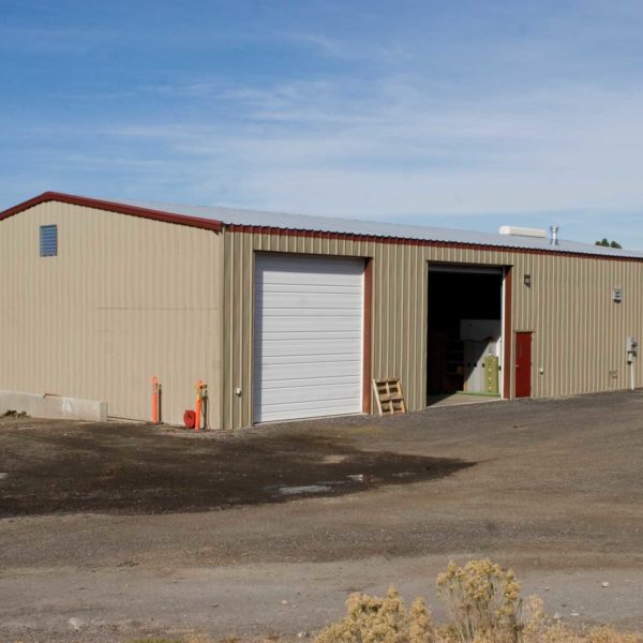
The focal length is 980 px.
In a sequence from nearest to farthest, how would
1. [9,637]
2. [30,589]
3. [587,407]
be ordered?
[9,637], [30,589], [587,407]

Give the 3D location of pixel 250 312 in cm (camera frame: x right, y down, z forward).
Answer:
(-149, -19, 2058)

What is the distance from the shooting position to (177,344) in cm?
2111

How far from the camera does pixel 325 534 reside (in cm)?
1063

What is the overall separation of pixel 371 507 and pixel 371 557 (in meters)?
2.68

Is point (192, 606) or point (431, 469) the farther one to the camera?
point (431, 469)

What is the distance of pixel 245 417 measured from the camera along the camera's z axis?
2056cm

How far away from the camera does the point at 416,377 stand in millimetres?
24156

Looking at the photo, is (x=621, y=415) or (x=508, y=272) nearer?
(x=621, y=415)

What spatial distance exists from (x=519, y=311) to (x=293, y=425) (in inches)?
350

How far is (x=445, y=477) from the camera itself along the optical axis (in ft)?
48.1

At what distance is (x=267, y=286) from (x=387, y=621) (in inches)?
627

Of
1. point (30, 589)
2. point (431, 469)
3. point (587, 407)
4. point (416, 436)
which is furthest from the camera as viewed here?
point (587, 407)

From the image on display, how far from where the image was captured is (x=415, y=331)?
24.2 metres

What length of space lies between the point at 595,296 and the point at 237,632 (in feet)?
80.1

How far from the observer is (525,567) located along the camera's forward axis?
9016 millimetres

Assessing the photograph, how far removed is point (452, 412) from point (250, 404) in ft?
18.5

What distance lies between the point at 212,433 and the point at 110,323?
4800 mm

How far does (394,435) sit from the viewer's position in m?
19.8

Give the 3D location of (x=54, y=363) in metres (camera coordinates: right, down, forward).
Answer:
(-6.85, 1.08, 25.17)

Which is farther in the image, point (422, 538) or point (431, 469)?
point (431, 469)

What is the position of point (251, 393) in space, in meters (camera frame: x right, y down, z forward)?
(-1.47, 1.52, 20.62)

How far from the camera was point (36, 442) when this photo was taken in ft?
62.2
